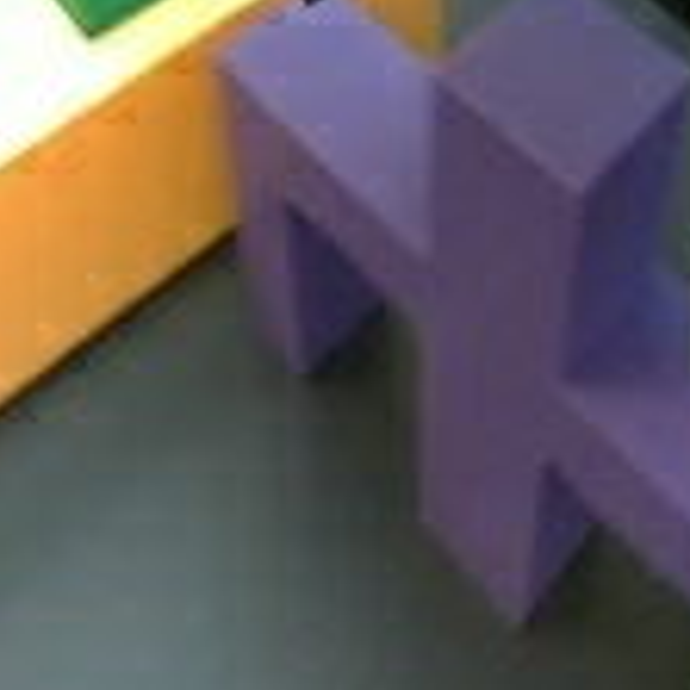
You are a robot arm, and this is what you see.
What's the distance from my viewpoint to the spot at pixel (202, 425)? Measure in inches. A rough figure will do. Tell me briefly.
The spot at pixel (202, 425) sits about 10 in away.
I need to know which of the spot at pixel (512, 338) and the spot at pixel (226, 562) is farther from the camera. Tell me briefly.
The spot at pixel (226, 562), it's more distant.
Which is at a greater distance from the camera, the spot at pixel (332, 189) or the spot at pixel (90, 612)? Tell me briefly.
That would be the spot at pixel (90, 612).
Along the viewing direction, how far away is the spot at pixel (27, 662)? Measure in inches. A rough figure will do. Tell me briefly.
Looks like 9 in.
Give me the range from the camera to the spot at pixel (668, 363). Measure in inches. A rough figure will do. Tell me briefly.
It's 6 in away.
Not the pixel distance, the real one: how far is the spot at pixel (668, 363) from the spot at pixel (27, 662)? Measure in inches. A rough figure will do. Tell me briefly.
It comes to 6 in.
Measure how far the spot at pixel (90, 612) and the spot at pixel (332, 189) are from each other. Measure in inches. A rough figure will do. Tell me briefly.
They're about 4 in apart.
